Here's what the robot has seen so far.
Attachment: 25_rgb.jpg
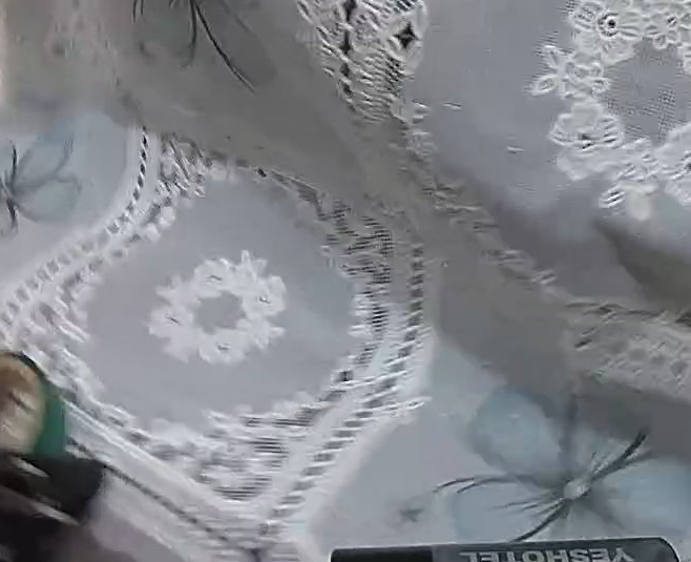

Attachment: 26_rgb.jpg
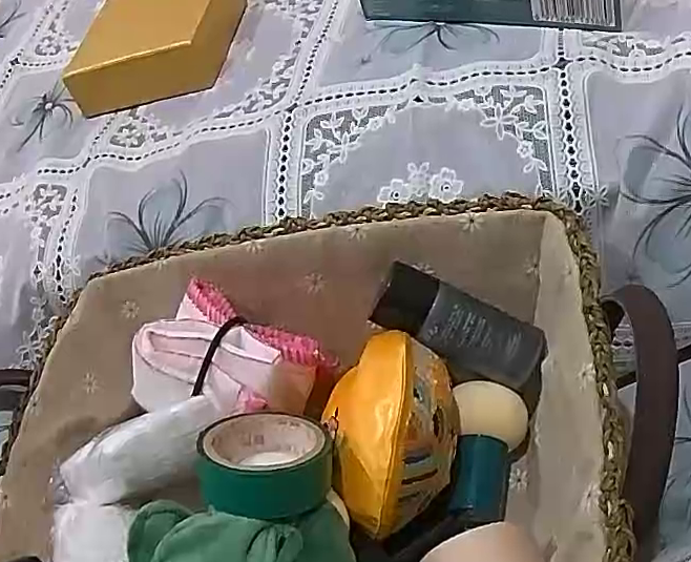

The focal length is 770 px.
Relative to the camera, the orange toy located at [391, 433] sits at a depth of 27 centimeters.
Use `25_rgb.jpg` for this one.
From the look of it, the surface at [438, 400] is 23 centimeters from the camera.
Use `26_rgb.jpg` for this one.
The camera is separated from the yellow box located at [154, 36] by 42 centimeters.
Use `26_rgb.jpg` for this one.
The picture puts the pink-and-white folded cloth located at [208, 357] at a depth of 31 centimeters.
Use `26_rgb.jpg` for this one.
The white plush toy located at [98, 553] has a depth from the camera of 27 centimeters.
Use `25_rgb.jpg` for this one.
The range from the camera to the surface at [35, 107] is 33 centimeters.
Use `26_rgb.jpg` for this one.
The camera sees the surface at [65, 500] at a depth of 31 centimeters.
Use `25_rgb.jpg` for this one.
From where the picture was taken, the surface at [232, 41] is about 20 centimeters away.
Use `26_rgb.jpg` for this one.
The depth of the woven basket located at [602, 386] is 24 centimeters.
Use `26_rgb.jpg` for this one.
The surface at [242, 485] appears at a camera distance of 26 centimeters.
